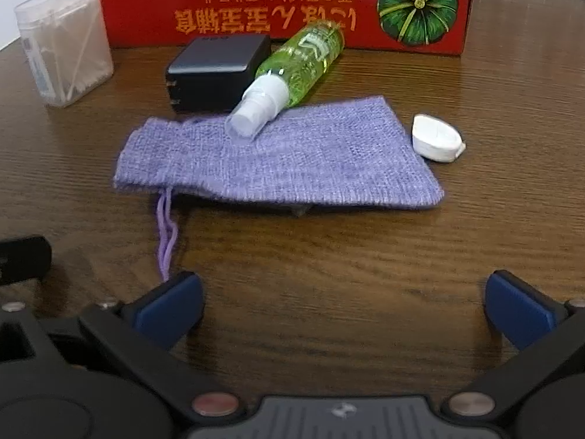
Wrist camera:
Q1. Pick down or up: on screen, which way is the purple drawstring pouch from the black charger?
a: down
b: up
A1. a

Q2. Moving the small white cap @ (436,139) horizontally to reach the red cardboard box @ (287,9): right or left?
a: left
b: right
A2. a

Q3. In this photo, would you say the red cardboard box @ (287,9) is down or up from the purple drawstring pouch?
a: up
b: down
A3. a

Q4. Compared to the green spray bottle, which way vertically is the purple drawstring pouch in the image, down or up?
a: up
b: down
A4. b

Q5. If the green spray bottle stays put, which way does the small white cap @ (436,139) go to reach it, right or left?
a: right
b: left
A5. b

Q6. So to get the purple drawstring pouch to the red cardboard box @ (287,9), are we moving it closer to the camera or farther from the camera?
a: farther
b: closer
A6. a

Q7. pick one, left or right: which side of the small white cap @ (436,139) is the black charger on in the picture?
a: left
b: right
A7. a

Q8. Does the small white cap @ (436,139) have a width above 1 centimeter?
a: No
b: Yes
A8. b

